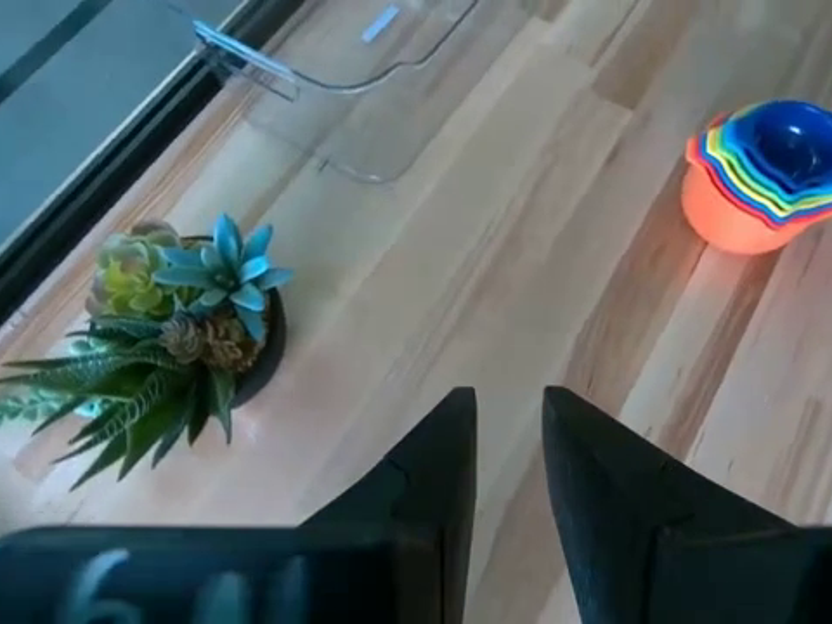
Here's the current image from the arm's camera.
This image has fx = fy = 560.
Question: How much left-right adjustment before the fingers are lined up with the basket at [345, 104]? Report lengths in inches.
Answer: 4 inches to the left.

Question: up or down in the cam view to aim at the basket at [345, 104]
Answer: Up.

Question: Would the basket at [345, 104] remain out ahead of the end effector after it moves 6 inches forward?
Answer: Yes.

